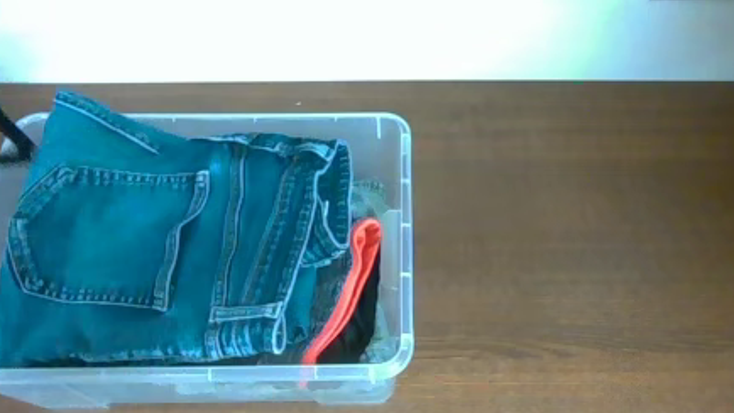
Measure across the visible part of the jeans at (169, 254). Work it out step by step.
True span ≈ 30.0 cm
Edges: (11, 226), (337, 285)
Span in pixels = sqrt((337 - 11)^2 + (285 - 226)^2) = 331 px
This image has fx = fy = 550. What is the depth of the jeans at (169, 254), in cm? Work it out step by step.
Distance = focal length * true span / span in pixels = 550 * 30.0 / 331 = 49.8 cm
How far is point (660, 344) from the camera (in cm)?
58.7
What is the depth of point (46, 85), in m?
0.76
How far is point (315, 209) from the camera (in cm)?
49.4
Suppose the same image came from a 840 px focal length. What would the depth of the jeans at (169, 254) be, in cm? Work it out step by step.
Distance = focal length * true span / span in pixels = 840 * 30.0 / 331 = 76.1 cm
